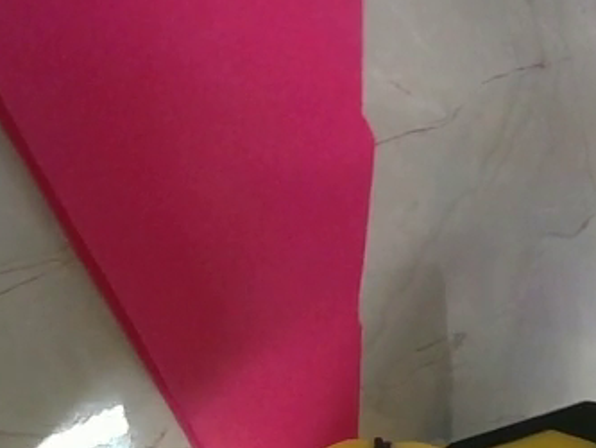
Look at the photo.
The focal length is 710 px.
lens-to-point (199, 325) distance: 11cm
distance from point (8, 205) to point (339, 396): 7cm
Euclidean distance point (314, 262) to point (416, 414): 5cm
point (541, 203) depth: 18cm
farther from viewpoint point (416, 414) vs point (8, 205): Point (416, 414)
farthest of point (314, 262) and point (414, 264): Point (414, 264)
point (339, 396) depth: 14cm
